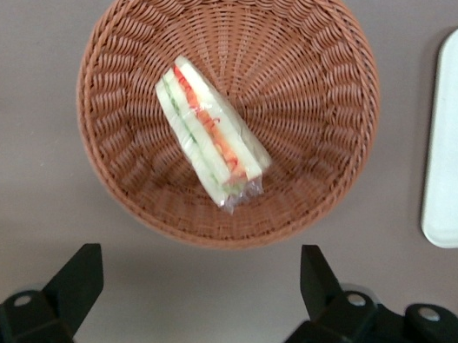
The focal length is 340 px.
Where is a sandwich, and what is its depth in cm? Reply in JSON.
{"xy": [210, 138], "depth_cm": 28.6}
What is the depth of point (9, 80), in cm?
37.1
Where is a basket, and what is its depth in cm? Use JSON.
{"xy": [123, 59], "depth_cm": 34.0}
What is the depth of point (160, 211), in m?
0.368
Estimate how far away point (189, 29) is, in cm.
34.3
